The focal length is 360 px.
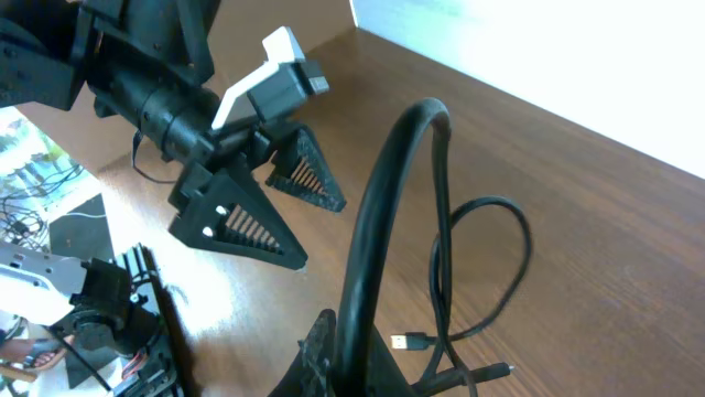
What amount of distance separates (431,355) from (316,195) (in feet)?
0.86

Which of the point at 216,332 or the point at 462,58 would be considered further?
the point at 462,58

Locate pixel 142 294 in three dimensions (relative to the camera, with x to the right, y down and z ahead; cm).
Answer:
(-33.2, 15.6, 57.0)

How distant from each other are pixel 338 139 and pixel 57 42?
555 mm

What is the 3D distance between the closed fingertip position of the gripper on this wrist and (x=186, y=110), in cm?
21.5

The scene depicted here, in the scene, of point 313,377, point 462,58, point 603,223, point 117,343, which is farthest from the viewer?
point 462,58

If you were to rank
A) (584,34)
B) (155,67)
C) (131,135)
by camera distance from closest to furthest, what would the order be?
1. (155,67)
2. (584,34)
3. (131,135)

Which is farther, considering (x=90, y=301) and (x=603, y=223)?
(x=603, y=223)

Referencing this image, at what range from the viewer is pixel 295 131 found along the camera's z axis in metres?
0.31

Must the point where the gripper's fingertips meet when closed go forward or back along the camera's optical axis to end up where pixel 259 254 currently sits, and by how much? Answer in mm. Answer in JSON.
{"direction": "forward", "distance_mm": 145}

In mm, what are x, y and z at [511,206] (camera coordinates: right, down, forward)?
(244, 14, 536)

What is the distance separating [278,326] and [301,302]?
0.05 meters

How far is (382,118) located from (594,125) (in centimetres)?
38.5

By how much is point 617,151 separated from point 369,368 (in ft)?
2.22

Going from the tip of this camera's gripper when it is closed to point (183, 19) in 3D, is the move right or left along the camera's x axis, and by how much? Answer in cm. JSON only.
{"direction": "left", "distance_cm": 10.5}

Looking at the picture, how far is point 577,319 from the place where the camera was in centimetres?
43.2

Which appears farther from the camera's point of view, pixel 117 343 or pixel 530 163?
pixel 530 163

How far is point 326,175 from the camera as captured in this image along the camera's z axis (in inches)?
12.52

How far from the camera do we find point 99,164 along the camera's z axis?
903 millimetres

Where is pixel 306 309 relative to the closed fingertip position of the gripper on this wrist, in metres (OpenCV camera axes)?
(-0.062, 0.127, 0.426)

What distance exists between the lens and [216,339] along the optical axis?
52.3cm

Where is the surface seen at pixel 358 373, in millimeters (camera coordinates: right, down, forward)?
(2, 33, 67)

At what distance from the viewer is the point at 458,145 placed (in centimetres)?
66.7

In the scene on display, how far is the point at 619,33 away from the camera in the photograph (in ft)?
1.63

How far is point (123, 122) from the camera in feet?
2.88

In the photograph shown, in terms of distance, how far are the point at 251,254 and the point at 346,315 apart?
7.18 inches

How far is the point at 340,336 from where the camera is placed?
0.232ft
